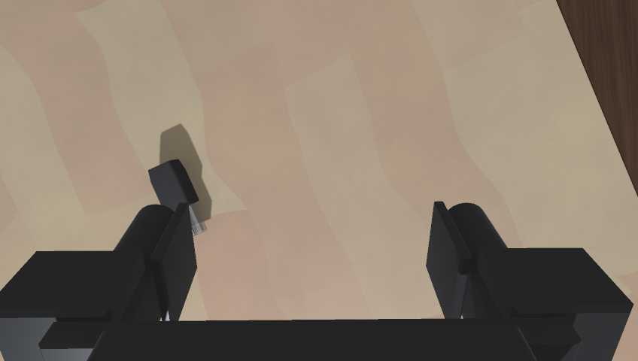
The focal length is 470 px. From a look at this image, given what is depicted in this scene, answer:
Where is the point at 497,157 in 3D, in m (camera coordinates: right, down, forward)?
(0.082, -0.011, 0.215)

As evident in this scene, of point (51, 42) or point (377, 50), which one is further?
point (51, 42)

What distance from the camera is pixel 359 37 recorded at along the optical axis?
21.7 cm

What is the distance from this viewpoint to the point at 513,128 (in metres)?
0.212

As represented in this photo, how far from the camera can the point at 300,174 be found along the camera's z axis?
229mm

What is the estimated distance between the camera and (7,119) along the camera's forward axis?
0.817 feet

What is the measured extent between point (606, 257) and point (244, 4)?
0.206 metres

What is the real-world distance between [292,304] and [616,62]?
188 mm

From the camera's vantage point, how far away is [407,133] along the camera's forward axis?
0.720 ft

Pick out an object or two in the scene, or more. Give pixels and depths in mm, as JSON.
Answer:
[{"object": "plug", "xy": [177, 190], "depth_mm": 226}]

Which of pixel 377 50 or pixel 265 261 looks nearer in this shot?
pixel 377 50

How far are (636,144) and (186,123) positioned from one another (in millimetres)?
210

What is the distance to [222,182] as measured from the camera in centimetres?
23.6

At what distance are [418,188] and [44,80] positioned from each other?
0.200 m

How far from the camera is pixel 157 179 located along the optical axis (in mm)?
226

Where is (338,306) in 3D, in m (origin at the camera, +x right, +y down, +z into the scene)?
(0.010, 0.064, 0.235)

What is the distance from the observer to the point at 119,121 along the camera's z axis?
24.0 centimetres

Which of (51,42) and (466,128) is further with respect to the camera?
(51,42)
